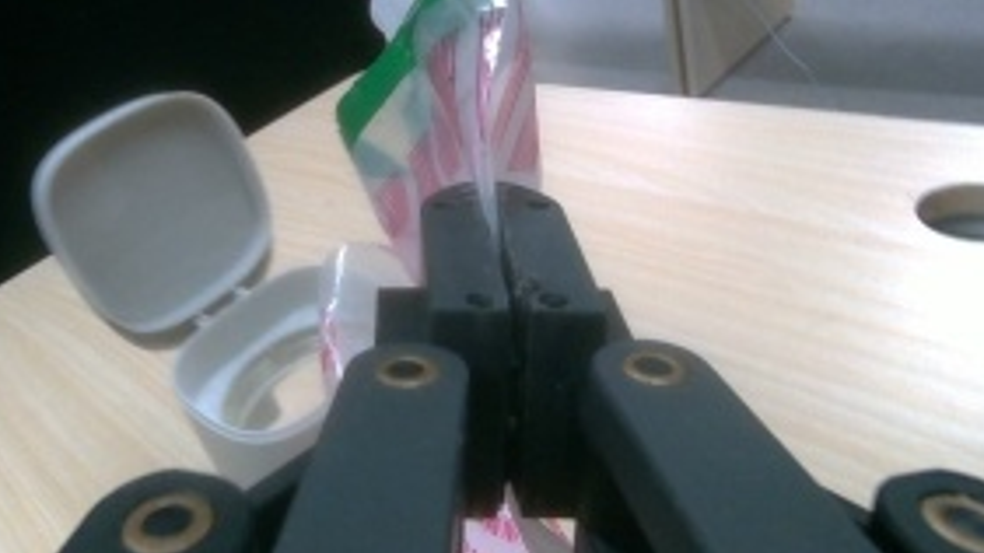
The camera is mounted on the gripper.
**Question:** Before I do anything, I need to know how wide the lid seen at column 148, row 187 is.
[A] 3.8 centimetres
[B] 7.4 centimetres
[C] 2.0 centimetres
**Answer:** B

